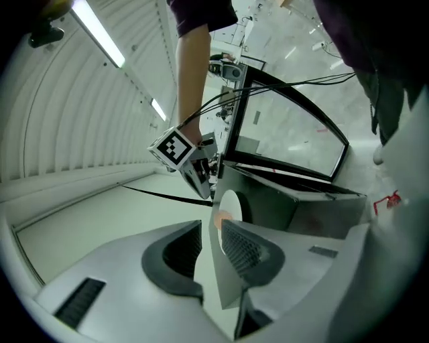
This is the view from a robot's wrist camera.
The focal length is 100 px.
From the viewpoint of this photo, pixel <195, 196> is 1.94 m away.
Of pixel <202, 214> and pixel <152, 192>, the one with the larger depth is pixel <152, 192>.
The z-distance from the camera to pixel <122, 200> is 1.09 m.
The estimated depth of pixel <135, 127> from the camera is 2.16 m.
